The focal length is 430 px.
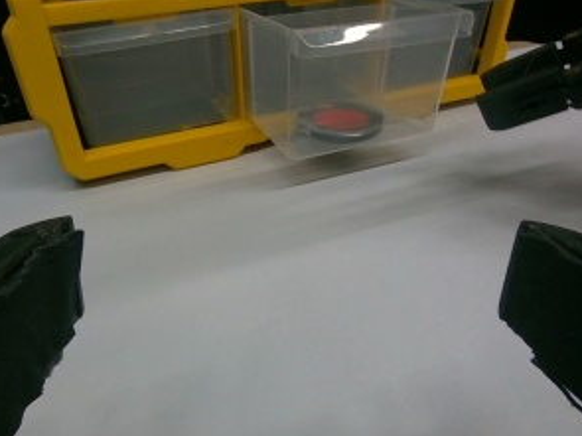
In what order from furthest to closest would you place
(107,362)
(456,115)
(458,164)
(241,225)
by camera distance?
(456,115) > (458,164) > (241,225) > (107,362)

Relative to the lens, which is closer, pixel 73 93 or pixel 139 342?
pixel 139 342

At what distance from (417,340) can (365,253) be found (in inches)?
2.38

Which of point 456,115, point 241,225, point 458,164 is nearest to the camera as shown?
point 241,225

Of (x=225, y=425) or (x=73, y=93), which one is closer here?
(x=225, y=425)

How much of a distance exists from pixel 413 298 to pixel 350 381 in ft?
0.191

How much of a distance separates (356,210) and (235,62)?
5.51 inches

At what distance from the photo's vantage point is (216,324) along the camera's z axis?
196 mm

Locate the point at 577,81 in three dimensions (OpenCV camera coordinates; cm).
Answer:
(14.1, -6.7, 22.4)

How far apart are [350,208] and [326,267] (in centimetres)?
6.0

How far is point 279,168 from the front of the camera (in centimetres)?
31.9

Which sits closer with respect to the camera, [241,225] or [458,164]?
[241,225]

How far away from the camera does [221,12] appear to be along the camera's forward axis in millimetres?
285

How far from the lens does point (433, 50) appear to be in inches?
10.82

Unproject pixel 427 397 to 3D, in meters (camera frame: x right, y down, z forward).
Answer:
(0.052, 0.069, 0.168)

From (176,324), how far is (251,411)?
0.056 meters

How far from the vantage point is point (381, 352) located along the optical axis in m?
0.185

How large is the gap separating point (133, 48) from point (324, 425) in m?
0.249

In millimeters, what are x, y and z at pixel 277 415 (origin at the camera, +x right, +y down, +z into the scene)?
(-5, 74, 160)

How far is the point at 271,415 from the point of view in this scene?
16.0 centimetres

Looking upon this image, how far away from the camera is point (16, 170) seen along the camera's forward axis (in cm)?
31.7

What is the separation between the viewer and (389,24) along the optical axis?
0.248 m

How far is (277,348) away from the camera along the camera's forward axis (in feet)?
0.609
